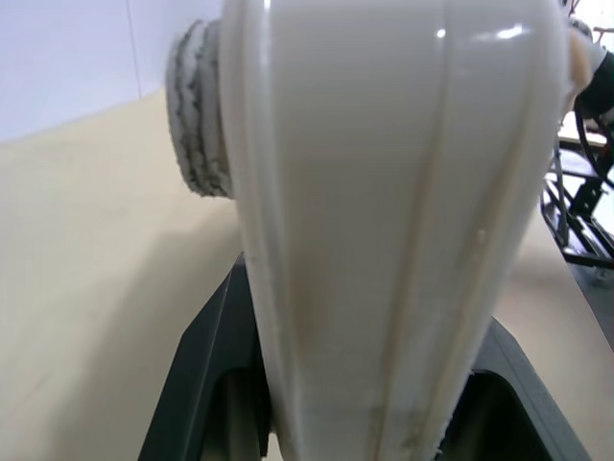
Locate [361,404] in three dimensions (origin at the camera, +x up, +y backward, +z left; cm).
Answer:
(-2.8, -6.1, -0.9)

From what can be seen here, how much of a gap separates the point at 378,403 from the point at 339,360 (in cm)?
1.0

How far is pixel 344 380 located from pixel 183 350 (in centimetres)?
2.7

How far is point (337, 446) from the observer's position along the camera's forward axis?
6.5cm

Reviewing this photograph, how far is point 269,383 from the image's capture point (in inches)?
2.44

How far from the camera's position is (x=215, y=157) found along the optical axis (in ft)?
0.203

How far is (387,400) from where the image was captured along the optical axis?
61mm

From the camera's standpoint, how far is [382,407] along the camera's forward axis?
0.201ft

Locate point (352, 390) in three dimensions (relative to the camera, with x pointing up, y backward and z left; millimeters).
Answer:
(-25, -60, -7)

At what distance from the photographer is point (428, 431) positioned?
0.204 feet

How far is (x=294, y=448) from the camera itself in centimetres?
6.6

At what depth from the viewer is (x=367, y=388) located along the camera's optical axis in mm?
60

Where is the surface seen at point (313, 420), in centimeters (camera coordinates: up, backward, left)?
(-3.2, -6.3, -0.1)

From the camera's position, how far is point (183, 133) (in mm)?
60
